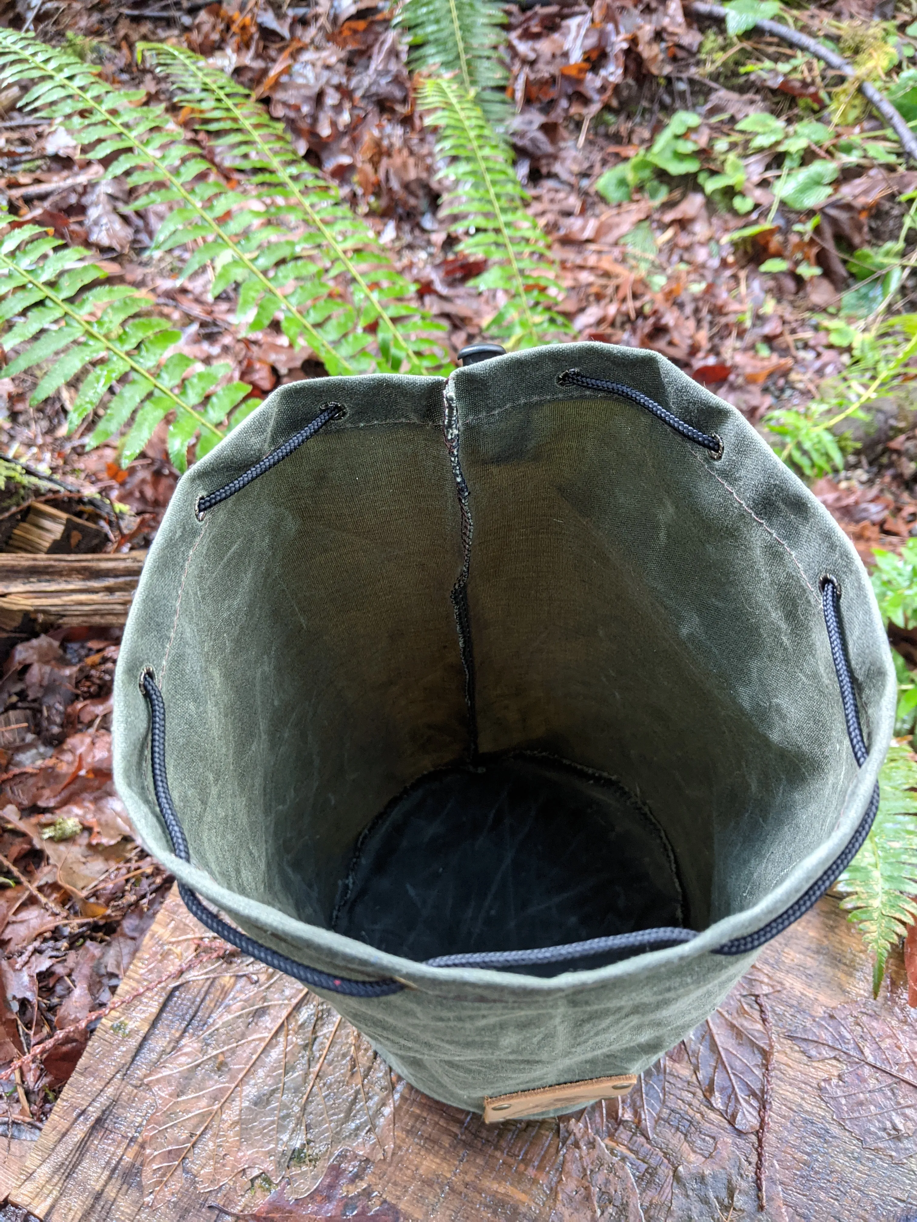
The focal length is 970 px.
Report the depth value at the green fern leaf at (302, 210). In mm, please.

~586 mm.

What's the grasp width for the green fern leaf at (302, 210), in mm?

~90 mm.

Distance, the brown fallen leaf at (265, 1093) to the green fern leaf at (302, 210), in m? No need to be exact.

~0.48 m.

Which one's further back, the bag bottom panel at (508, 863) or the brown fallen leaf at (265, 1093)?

The bag bottom panel.

